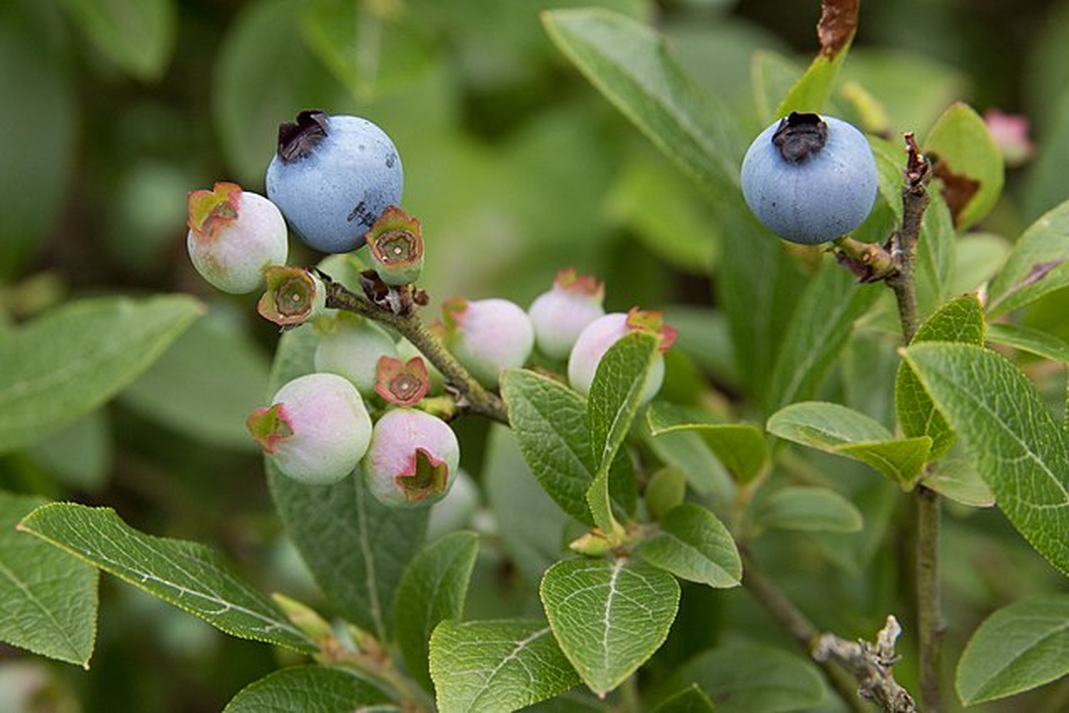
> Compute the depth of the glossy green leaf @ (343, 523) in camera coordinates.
16.3cm.
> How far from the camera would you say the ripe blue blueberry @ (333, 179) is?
13.3cm.
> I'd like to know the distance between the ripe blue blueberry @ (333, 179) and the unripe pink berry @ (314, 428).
1.7cm.
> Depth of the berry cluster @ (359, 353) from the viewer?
14.1cm.
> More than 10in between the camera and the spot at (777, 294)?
No.
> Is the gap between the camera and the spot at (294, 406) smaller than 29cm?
Yes.
